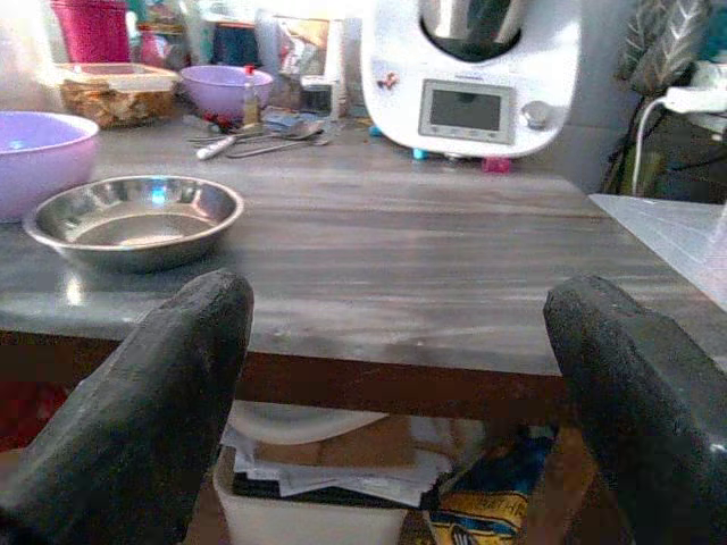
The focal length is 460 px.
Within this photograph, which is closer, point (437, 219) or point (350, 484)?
point (437, 219)

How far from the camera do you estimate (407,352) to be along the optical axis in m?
0.266

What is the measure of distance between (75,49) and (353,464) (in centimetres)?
76.1

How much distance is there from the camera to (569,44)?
0.621 metres

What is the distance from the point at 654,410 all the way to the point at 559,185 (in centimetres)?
55.3

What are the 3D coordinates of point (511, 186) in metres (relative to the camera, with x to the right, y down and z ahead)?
(0.176, -0.092, 0.544)

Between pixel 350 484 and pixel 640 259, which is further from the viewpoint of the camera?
pixel 350 484

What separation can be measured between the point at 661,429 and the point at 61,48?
90.2 centimetres

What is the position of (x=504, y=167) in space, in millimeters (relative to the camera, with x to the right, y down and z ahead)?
(184, -125, 595)

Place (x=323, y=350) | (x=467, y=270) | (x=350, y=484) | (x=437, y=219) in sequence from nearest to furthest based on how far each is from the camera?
(x=323, y=350) → (x=467, y=270) → (x=437, y=219) → (x=350, y=484)

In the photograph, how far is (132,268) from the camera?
0.965 feet

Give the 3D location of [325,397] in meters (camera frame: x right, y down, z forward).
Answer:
(-0.023, 0.083, 0.284)

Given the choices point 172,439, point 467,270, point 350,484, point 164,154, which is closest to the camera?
point 172,439

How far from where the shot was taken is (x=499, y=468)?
0.836m

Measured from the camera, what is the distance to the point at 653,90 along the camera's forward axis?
2.259 feet

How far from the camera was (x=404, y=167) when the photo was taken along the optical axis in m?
0.582

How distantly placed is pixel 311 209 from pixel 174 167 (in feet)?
0.608

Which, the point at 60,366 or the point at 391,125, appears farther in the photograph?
the point at 391,125

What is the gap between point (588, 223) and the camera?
17.93 inches

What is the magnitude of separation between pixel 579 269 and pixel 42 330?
370 mm

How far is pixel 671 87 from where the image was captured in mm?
635

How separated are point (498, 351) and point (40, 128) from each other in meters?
0.423

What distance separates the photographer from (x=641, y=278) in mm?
354
